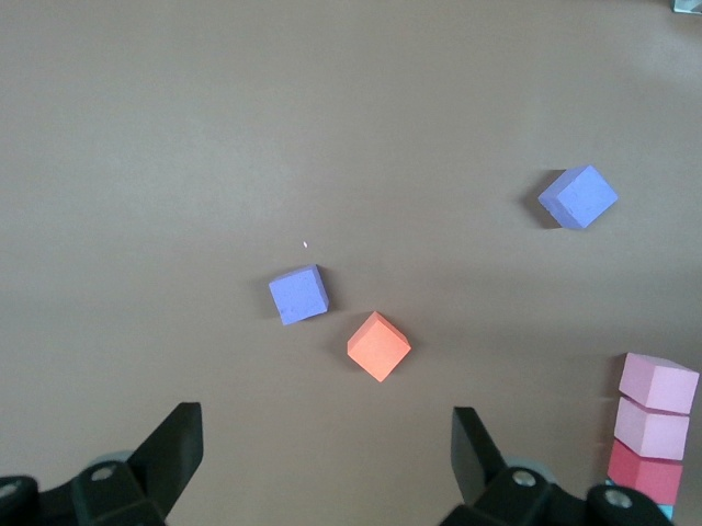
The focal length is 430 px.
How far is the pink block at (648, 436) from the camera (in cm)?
61.3
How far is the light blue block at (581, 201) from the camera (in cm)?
58.1
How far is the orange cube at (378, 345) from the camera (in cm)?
57.1
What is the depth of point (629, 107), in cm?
59.5
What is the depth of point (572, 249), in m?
0.614
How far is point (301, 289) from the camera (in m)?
0.559
